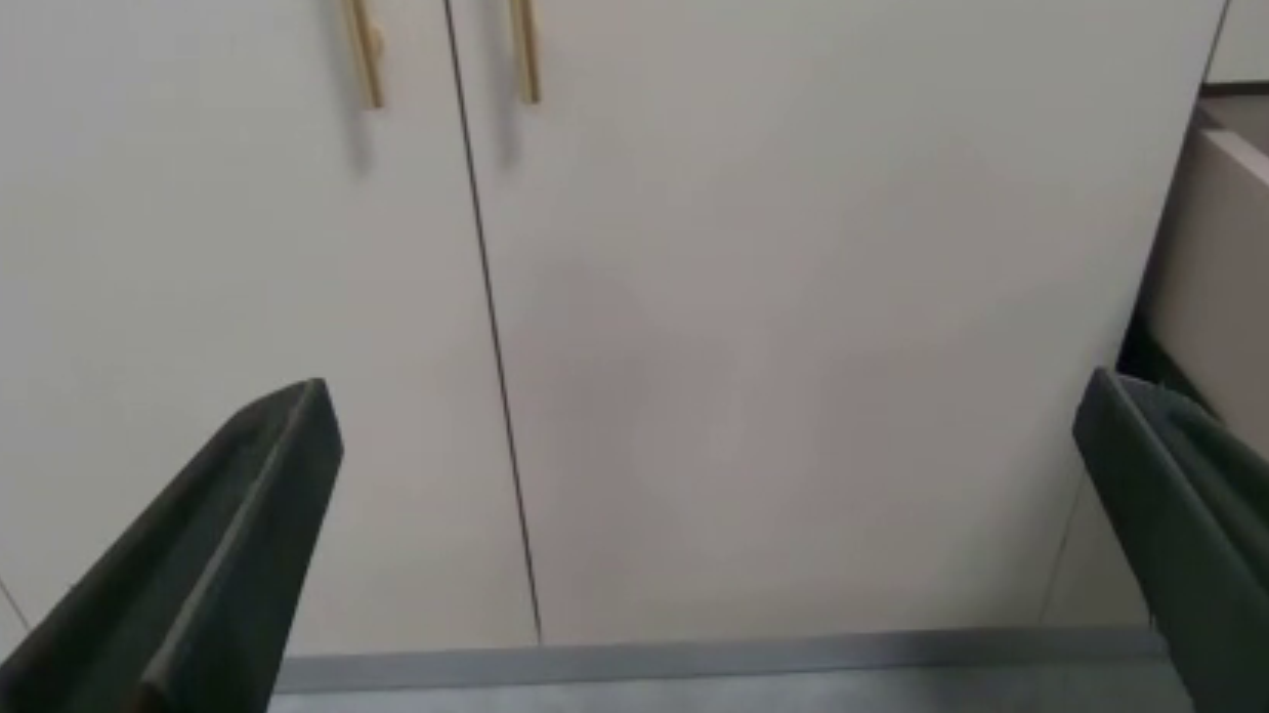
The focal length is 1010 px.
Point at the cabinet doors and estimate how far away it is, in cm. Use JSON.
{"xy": [828, 253], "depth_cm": 61.5}
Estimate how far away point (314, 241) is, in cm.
60.1
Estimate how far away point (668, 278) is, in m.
0.62
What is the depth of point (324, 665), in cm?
91.2
